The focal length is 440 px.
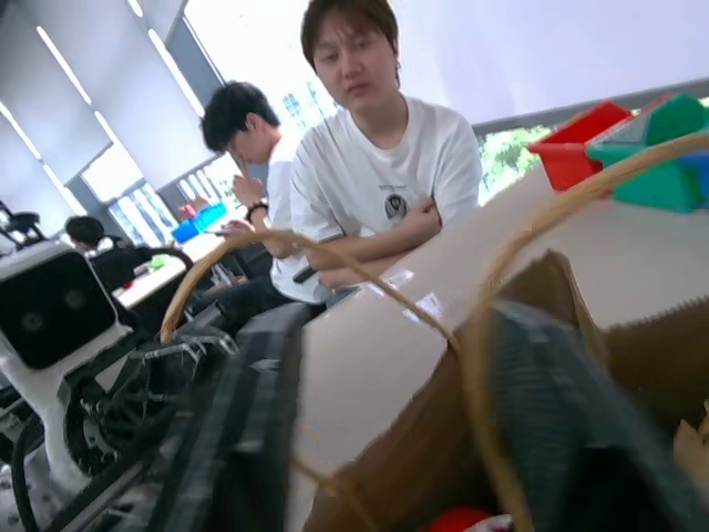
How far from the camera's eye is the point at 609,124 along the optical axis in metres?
0.606

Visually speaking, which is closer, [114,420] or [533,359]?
[533,359]

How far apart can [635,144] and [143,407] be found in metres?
0.534

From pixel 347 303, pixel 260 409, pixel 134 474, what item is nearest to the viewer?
pixel 260 409

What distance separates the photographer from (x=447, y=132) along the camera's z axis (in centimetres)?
87.8

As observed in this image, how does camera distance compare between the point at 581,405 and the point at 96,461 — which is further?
the point at 96,461

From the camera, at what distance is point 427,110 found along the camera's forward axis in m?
0.907

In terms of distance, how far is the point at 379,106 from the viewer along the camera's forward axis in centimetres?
90.1

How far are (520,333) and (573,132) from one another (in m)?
0.632

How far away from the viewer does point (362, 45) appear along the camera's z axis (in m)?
0.849

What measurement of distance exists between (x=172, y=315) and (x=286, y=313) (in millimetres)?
107

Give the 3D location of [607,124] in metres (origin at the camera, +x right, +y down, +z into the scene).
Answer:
(0.364, -0.197, 0.607)

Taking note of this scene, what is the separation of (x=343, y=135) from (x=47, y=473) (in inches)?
33.93

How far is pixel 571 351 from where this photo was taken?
7.3 centimetres

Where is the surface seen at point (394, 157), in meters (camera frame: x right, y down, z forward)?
(0.099, -0.229, 0.933)

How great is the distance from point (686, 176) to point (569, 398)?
46.9 cm

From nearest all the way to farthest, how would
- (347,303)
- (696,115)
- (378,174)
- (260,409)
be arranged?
(260,409)
(696,115)
(347,303)
(378,174)

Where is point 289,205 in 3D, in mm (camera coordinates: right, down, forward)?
(-163, -166, 1217)

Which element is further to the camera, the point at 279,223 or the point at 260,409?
the point at 279,223

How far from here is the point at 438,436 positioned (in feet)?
0.665

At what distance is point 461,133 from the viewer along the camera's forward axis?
2.829 feet

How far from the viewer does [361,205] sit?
3.289ft

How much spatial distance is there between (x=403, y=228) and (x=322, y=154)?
0.836ft
